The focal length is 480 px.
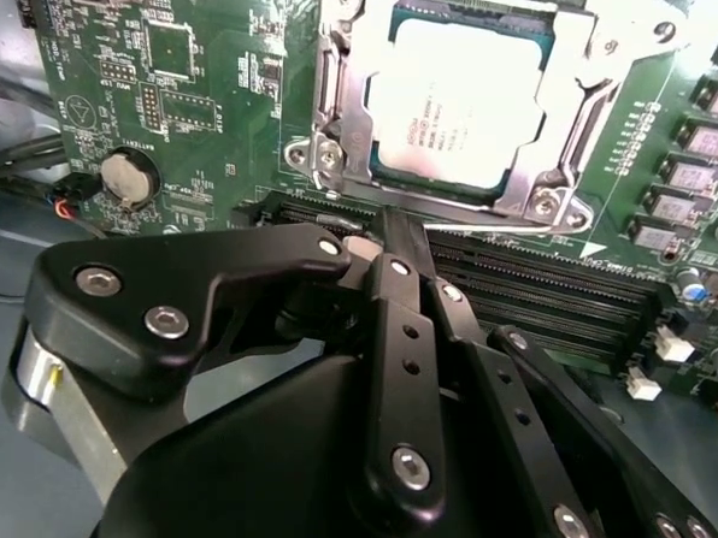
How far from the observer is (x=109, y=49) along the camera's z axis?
0.522 feet

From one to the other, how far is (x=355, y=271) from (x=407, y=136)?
49 mm

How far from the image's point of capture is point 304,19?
139 millimetres

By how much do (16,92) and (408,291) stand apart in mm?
191

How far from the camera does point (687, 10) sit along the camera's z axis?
11.6 cm

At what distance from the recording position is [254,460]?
6.5 cm

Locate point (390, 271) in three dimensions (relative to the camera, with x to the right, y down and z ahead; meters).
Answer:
(0.008, 0.001, 0.118)

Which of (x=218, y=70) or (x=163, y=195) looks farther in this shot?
(x=163, y=195)

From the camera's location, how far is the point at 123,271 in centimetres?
7.8

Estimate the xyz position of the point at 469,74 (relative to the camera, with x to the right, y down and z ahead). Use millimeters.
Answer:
(30, -53, 130)

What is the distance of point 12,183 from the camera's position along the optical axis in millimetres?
226

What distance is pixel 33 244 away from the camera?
21.0cm

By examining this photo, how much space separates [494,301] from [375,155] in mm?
72

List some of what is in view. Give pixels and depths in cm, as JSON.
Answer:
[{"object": "cpu", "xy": [455, 95], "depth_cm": 13.4}]

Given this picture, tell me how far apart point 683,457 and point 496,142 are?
0.420 ft

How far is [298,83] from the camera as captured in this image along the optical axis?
0.494ft

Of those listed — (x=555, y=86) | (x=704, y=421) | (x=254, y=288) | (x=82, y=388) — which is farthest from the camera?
(x=704, y=421)

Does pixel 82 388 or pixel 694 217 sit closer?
pixel 82 388
